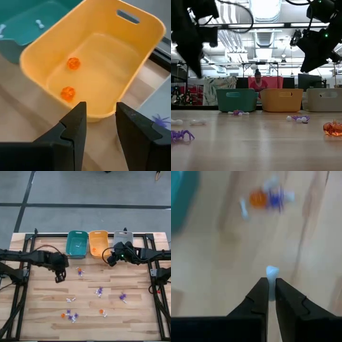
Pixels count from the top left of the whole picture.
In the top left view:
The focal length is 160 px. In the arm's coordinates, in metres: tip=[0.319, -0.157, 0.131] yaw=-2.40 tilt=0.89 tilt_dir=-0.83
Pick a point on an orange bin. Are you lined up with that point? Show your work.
Orange bin: at (95, 57)
Going straight down, the gripper lands at: (96, 144)
Error right in the picture ≈ 0.001 m
Error up in the picture ≈ 0.158 m
Picture right, in the arm's axes = (cos(yaw), sin(yaw)) = (cos(-2.40), sin(-2.40)) = (-0.737, -0.675)
Picture up, in the arm's axes = (-sin(yaw), cos(yaw)) = (0.675, -0.737)
Move = error right × picture right + error up × picture up = 0.001 × (-0.737, -0.675) + 0.158 × (0.675, -0.737) = (0.106, -0.117) m
Target = tip + move = (0.319, -0.157) + (0.106, -0.117) = (0.425, -0.274) m
Distance to move = √(0.106² + (-0.117)²) = 0.158 m
Lined up (within 0.02 m)? 0.158 ≥ 0.02, so no
